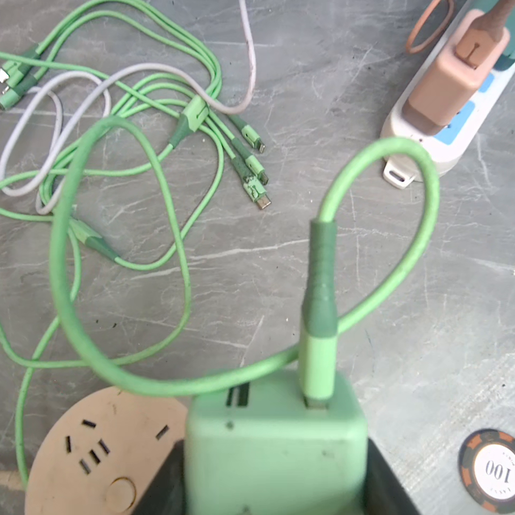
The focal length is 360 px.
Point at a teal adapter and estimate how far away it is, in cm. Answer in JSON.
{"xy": [274, 453], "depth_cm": 7.5}
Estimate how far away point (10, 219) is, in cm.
24.9
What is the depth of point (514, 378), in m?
0.214
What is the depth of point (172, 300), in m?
0.232
